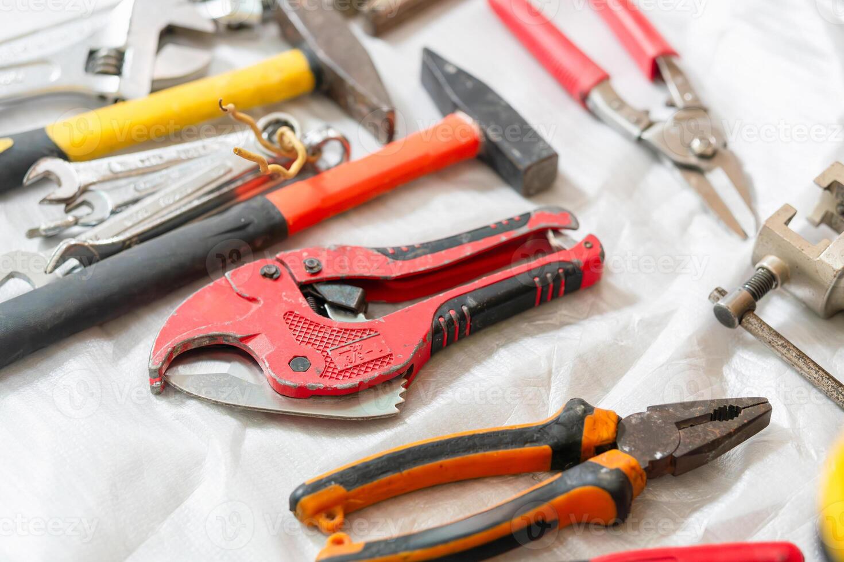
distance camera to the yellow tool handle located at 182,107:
618 mm
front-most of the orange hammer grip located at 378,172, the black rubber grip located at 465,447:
the black rubber grip
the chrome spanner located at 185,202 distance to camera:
580 mm
